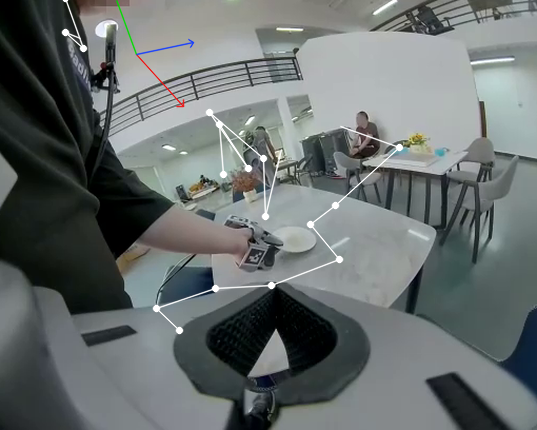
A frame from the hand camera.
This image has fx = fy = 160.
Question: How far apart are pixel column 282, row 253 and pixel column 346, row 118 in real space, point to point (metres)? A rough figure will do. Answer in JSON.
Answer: {"result_m": 3.9}

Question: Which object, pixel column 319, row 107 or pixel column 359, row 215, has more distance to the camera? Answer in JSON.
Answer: {"result": "pixel column 319, row 107"}

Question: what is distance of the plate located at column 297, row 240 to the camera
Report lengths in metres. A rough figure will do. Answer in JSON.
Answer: {"result_m": 0.5}

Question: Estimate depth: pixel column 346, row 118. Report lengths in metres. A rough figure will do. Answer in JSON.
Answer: {"result_m": 3.0}

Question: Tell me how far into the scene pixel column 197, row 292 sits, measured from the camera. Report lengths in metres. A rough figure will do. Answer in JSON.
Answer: {"result_m": 0.4}

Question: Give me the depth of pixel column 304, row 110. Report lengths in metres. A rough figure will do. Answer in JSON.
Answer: {"result_m": 5.3}

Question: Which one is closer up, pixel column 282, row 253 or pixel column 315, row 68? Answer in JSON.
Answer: {"result": "pixel column 282, row 253"}

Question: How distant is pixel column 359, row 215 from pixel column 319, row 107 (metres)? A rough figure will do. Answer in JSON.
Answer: {"result_m": 4.4}

